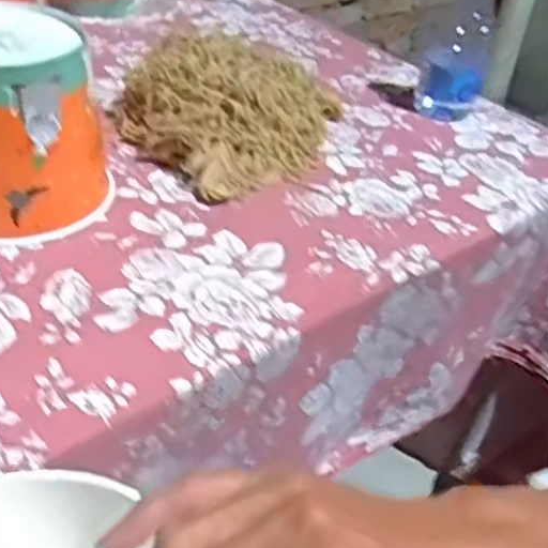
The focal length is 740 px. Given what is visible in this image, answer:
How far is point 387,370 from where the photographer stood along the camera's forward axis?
65.3 centimetres

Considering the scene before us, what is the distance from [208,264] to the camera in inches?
22.03

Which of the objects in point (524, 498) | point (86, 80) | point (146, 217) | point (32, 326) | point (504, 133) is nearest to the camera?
point (524, 498)

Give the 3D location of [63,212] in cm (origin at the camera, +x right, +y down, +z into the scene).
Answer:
(-16.3, -4.8, 56.4)

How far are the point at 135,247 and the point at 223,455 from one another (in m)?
0.17

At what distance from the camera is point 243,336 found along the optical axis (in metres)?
0.50

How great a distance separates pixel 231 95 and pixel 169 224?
5.49 inches

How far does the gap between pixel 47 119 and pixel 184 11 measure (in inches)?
21.50

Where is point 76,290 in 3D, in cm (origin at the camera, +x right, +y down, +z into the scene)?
(-14.1, 1.2, 51.6)

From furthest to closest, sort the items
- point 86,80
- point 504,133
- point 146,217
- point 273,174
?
point 504,133 > point 273,174 > point 146,217 > point 86,80

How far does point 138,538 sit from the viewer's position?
0.28 metres

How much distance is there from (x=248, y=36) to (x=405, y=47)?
153.2cm

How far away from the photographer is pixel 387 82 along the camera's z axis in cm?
89.1

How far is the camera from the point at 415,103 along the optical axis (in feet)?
2.69

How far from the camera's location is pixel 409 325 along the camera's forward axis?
627 millimetres

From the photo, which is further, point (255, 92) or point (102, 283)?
point (255, 92)

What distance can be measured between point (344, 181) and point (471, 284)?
146 millimetres

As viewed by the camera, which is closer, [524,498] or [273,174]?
[524,498]

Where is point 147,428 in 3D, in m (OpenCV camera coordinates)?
(-0.079, 0.097, 0.454)

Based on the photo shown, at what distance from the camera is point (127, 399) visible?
1.453ft

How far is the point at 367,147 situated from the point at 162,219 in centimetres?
24.9

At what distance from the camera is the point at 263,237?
606 millimetres

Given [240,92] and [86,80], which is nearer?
[86,80]
